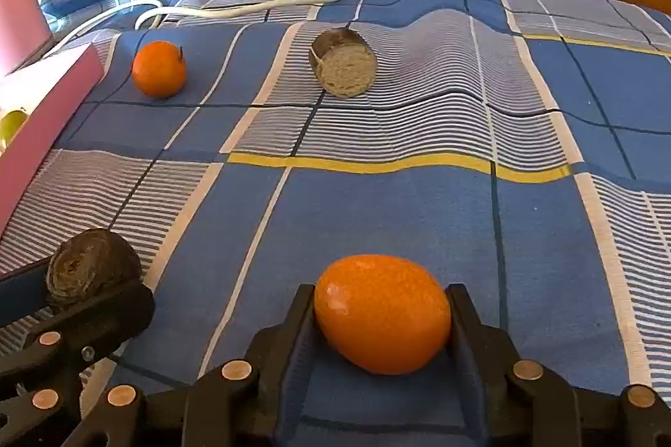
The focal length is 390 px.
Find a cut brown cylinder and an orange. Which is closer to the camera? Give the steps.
Cut brown cylinder: at (344, 66), depth ≈ 20.2 cm
Orange: at (383, 311), depth ≈ 9.6 cm
Comparison: 9.6 < 20.2
Closer: orange
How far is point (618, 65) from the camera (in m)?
0.235
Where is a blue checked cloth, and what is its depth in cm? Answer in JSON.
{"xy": [635, 198], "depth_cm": 15.0}
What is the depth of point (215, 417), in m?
0.061
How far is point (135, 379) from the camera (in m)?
0.100
